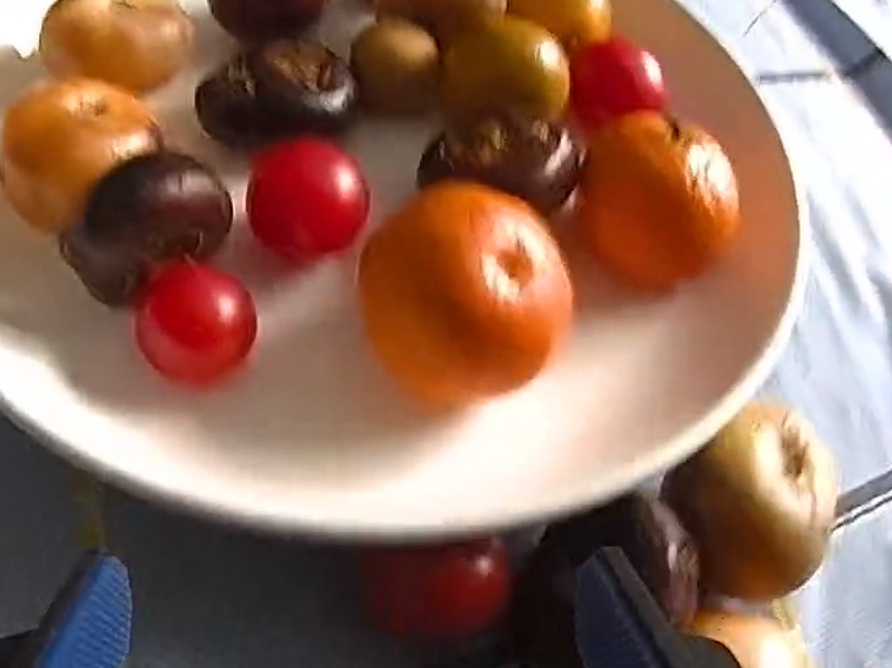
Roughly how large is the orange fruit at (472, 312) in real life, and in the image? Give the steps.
Real size ≈ 4.5 cm
Endpoints: (414, 196), (511, 390)
Size in the image = √((511 - 414)² + (390 - 196)²) = 217 px
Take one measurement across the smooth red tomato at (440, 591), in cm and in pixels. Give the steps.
Real size ≈ 2.9 cm
Endpoints: (366, 600), (511, 583)
Size in the image = √((511 - 366)² + (600 - 583)²) = 146 px
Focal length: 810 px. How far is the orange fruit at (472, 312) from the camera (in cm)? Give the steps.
Distance = focal length · real size / size in the image = 810 · 4.5 / 217 = 16.8 cm
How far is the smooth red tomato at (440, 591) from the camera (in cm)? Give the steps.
Distance = focal length · real size / size in the image = 810 · 2.9 / 146 = 16.1 cm
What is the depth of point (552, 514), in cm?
14.6
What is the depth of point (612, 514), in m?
0.155
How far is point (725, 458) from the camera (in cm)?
15.7
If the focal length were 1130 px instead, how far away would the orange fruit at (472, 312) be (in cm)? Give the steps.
Distance = focal length · real size / size in the image = 1130 · 4.5 / 217 = 23.4 cm
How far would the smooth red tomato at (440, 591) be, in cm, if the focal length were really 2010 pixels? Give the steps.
Distance = focal length · real size / size in the image = 2010 · 2.9 / 146 = 39.9 cm
